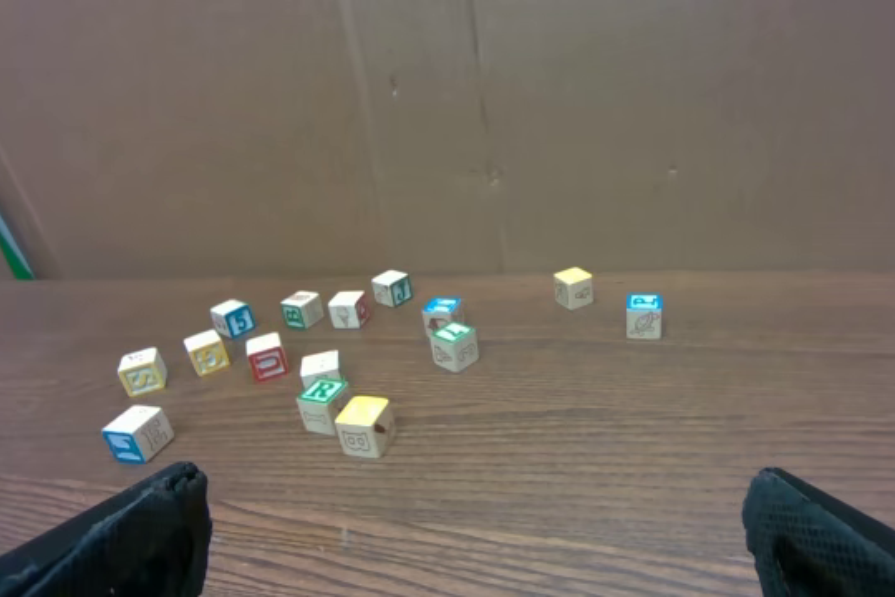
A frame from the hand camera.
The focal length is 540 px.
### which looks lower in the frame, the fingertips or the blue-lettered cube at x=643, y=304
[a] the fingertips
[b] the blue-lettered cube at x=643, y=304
[a] the fingertips

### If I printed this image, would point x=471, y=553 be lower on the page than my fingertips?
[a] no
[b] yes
[b] yes

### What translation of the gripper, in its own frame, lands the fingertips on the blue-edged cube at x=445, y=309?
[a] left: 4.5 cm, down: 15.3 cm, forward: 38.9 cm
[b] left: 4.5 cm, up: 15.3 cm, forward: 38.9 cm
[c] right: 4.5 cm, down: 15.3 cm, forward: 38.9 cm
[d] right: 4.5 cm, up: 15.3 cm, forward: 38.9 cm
[a] left: 4.5 cm, down: 15.3 cm, forward: 38.9 cm

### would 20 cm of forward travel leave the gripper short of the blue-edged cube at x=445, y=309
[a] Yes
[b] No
[a] Yes

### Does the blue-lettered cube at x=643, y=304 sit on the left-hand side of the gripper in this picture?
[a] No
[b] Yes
[a] No

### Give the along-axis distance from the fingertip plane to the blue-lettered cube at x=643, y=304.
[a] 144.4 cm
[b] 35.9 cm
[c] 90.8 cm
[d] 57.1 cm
[b] 35.9 cm

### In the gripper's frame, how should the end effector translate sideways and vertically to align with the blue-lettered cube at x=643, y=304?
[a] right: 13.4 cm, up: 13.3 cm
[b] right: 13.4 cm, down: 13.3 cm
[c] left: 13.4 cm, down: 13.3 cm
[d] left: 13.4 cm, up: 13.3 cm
[b] right: 13.4 cm, down: 13.3 cm

